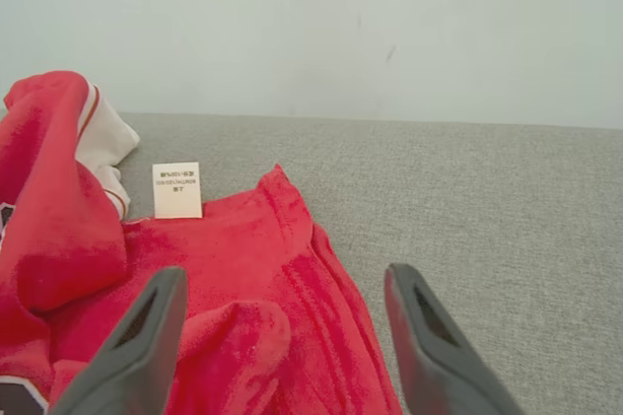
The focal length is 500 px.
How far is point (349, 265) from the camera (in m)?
0.249
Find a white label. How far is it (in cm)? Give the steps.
Location: (178, 195)
Edge pixels: (175, 164), (179, 217)
Size in pixels = √((179 - 175)² + (217 - 164)²) = 53 px
True size ≈ 3.1 cm
Depth = focal length · true size / size in pixels = 500 · 3.1 / 53 = 29.2 cm
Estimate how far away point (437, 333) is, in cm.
9.3
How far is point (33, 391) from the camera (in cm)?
18.0
